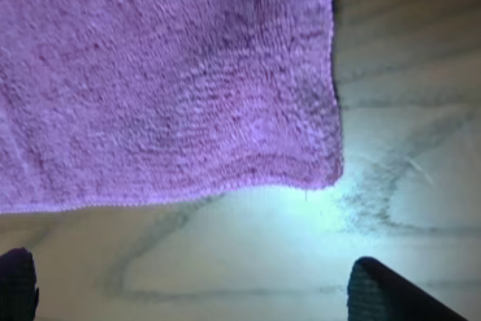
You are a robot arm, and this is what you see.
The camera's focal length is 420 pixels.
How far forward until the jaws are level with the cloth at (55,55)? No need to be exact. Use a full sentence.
The forward offset of the cloth at (55,55) from the gripper's fingertips along the gripper's axis is 0.10 metres.

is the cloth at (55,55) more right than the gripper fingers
No

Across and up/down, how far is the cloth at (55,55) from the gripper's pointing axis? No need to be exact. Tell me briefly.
Move 0.06 metres to the left and 0.03 metres up.

